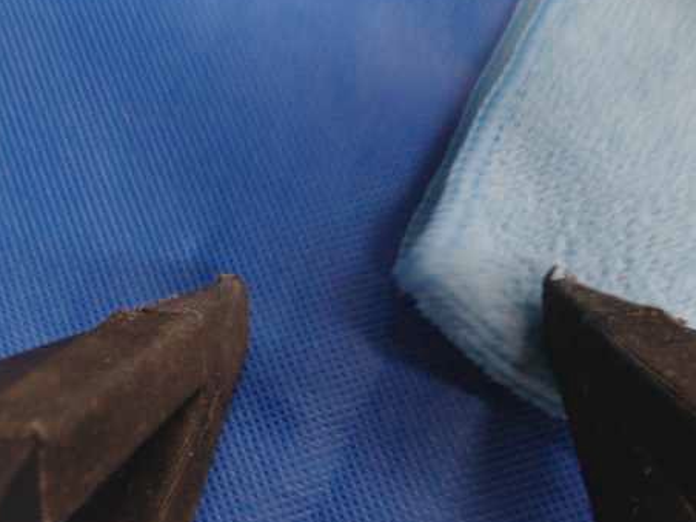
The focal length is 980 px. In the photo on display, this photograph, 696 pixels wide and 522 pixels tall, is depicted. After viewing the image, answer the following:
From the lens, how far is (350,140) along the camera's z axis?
0.519ft

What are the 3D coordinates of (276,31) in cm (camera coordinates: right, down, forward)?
(-1.2, -3.8, 16.5)

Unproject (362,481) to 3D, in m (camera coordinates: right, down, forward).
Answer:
(0.002, 0.031, 0.139)

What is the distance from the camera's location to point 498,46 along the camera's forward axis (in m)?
0.166

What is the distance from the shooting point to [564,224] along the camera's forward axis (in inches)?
6.57

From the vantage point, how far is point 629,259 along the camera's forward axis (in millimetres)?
162

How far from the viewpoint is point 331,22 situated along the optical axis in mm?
166

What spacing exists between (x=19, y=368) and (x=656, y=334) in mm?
73

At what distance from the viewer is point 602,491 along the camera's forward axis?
13.1 centimetres

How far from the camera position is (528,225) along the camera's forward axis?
0.546ft

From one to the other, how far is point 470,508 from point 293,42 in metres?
0.081

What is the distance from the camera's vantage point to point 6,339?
0.153m

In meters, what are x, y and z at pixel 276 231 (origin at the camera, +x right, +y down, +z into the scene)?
(-0.011, -0.005, 0.152)

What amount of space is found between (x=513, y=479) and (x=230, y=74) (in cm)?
7.9

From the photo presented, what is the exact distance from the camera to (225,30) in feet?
0.543

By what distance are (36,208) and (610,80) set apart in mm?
96

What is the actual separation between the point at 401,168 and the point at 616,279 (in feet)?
0.138
